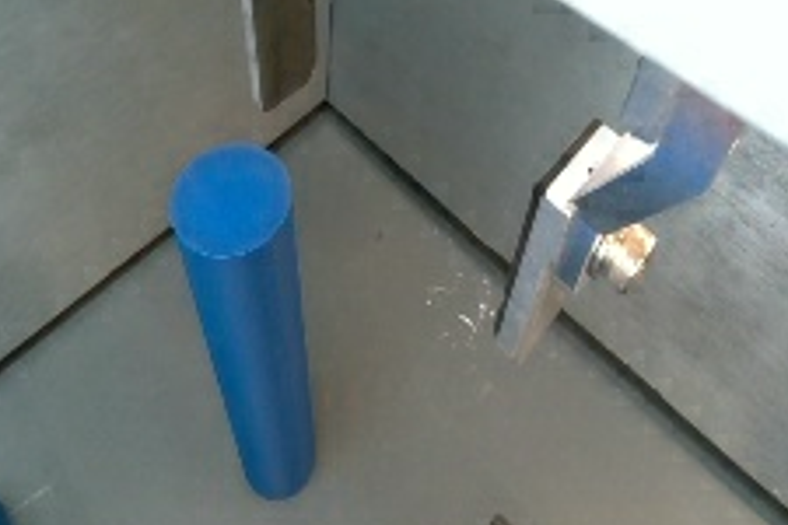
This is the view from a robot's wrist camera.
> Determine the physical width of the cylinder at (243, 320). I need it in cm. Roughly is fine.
3cm
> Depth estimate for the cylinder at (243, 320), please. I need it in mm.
192mm
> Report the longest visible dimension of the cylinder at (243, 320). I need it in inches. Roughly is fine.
6in
